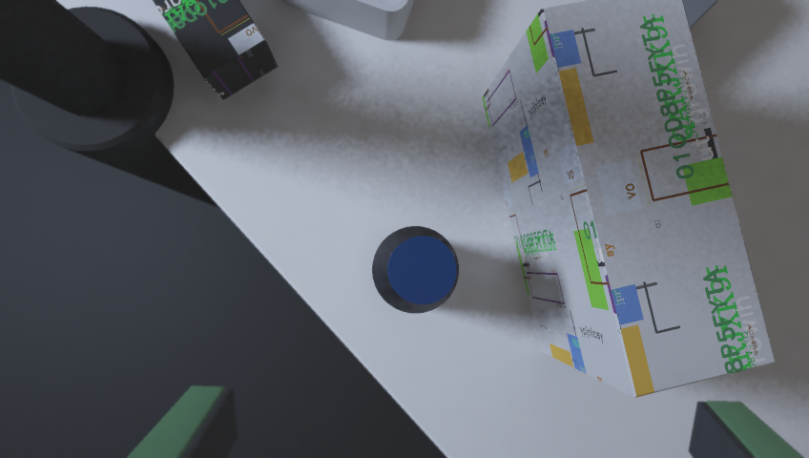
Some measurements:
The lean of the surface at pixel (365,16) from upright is 0°.
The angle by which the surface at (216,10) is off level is 0°.
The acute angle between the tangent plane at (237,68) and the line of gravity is 0°.
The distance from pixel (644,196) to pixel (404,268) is 108 mm.
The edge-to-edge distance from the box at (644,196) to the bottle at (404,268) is 53 mm.
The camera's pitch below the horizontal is 85°.
